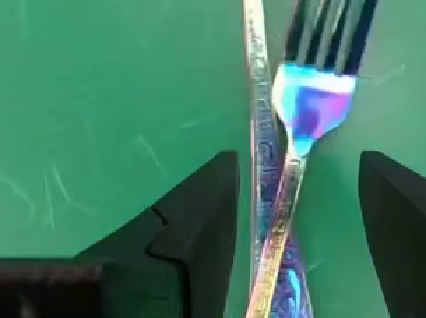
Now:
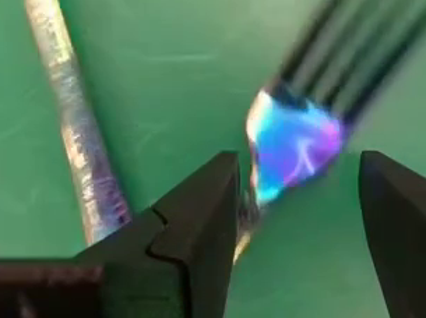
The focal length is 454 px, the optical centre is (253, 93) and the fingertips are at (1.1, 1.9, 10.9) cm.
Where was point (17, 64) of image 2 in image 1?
[225, 70]
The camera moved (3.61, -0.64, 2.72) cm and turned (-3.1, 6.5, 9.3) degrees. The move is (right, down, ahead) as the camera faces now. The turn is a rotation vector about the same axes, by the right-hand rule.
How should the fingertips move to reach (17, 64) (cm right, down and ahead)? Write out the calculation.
In image 1: (225, 70)
Lens distortion: small
With the camera's turn undone = (225, 70) rotated by (3.1, -6.5, -9.3) degrees = (167, 54)
Shift in x = 167 − 17 = 150 px
Pixels from centre = 167 − 253 = -86 px
Depth = (focal length × move right − pixels from centre × move ahead) ÷ shift = (454 × 3.61 − (-86) × 2.72) ÷ 150 = (1638.94 − (-233.92)) ÷ 150 = 1872.86 ÷ 150 = 12.5 cm
Right of the camera = (x − centre x) × depth ÷ focal length = (17 − 253) × 12.5 ÷ 454 = -6.5 cm
Down from the camera = (y − centre y) × depth ÷ focal length = (64 − 93) × 12.5 ÷ 454 = -0.8 cm
Offset = (right, down, depth) − fingertips = (-6.5, -0.8, 12.5) − (1.1, 1.9, 10.9) = (-7.6, -2.7, 1.6) cm
Between the fingers? no
